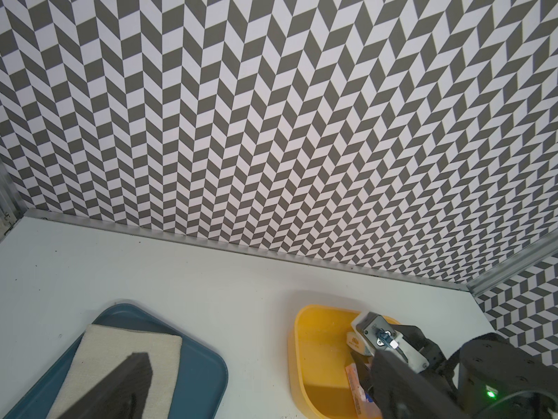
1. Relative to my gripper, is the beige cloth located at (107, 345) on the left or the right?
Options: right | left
left
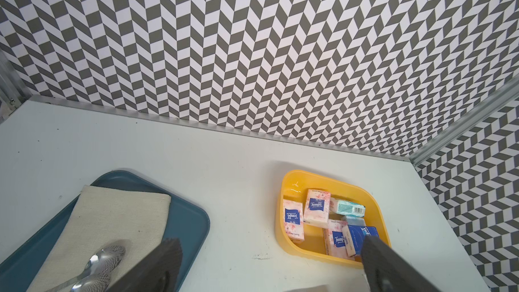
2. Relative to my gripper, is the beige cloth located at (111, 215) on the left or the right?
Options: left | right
left
